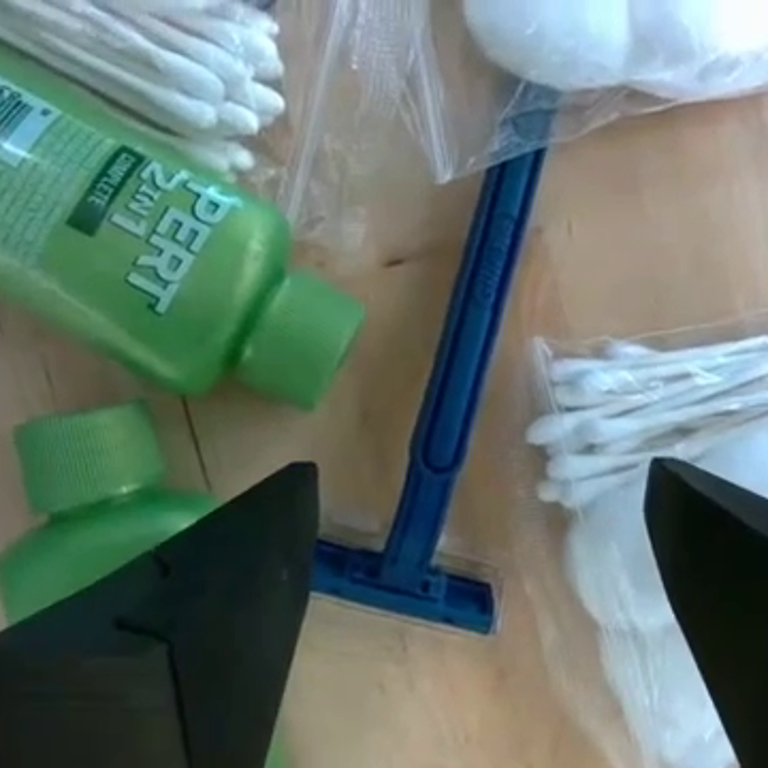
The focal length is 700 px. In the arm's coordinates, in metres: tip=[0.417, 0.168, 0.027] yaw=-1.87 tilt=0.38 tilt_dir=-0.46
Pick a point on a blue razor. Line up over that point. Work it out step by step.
Blue razor: pixel (446, 427)
Spot straight below the gripper: (474, 478)
Error right in the picture ≈ -0.006 m
Error up in the picture ≈ 0.011 m
Picture right, in the arm's axes = (cos(yaw), sin(yaw)) = (cos(-1.87), sin(-1.87)) = (-0.295, -0.956)
Picture up, in the arm's axes = (-sin(yaw), cos(yaw)) = (0.956, -0.295)
Move = error right * picture right + error up * picture up = -0.006 * (-0.295, -0.956) + 0.011 * (0.956, -0.295) = (0.012, 0.002) m
New position = tip + move = (0.417, 0.168) + (0.012, 0.002) = (0.429, 0.170) m
Distance to move = sqrt(0.012^2 + 0.002^2) = 0.012 m
Lined up before the move (within 0.02 m)? 0.012 < 0.02, so yes
